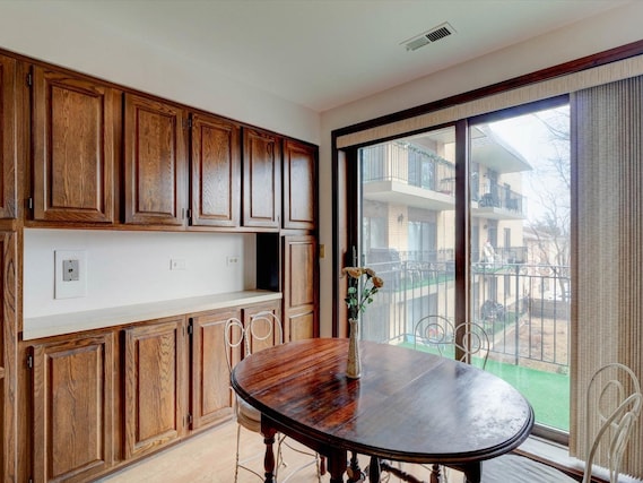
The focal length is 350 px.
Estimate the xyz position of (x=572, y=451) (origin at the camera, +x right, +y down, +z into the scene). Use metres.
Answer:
(1.45, 1.22, 2.06)

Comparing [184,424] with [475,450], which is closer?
[475,450]

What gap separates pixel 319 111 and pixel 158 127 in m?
1.63

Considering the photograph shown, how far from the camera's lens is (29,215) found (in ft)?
6.06

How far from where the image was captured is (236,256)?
3.24 metres

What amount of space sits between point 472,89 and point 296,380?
7.33 ft

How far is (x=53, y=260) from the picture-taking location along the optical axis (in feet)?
7.18

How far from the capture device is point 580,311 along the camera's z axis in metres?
2.05

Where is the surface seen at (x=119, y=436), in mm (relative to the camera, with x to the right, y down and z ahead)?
(-1217, 1169, 2133)

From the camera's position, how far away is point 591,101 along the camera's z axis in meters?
2.02

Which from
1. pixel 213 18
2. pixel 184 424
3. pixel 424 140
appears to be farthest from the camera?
pixel 424 140

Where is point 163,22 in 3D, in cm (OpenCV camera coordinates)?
(-93, -129, 208)

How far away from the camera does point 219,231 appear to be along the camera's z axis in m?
2.74

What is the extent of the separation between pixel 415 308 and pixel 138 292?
87.7 inches

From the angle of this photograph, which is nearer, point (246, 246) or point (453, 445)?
point (453, 445)

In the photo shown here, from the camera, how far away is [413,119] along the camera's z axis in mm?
2790

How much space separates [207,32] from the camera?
7.18ft

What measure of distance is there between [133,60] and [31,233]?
123 centimetres

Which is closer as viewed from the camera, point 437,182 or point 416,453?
point 416,453

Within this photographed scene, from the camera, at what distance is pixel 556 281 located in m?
2.28

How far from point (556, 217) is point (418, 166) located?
1.11 meters

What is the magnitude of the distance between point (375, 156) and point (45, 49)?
2.45m

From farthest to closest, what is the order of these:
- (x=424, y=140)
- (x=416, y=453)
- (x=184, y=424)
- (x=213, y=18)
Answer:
(x=424, y=140), (x=184, y=424), (x=213, y=18), (x=416, y=453)
